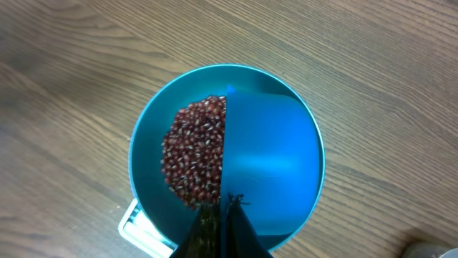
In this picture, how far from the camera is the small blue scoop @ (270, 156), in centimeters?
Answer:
10.2 centimeters.
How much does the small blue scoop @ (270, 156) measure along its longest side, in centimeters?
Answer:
7.1 centimeters.
